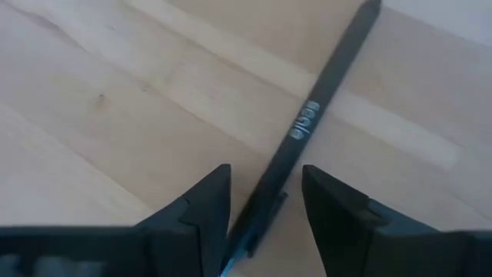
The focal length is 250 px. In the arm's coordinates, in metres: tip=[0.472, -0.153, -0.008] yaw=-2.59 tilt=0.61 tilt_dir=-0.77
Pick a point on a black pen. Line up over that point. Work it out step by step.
Black pen: pixel (307, 127)
Where the gripper would land: (270, 181)
Gap right in the image ≈ 0.018 m
Gap up in the image ≈ 0.023 m
Image right, in the arm's axes = (cos(yaw), sin(yaw)) = (cos(-2.59), sin(-2.59)) = (-0.852, -0.524)
Image up, in the arm's axes = (-sin(yaw), cos(yaw)) = (0.524, -0.852)
Move = gap right × image right + gap up × image up = 0.018 × (-0.852, -0.524) + 0.023 × (0.524, -0.852) = (-0.003, -0.029) m
Goal = tip + move = (0.472, -0.153) + (-0.003, -0.029) = (0.469, -0.182) m
Distance to move = √((-0.003)² + (-0.029)²) = 0.029 m
Lined up already (within 0.02 m)? 0.029 ≥ 0.02, so no
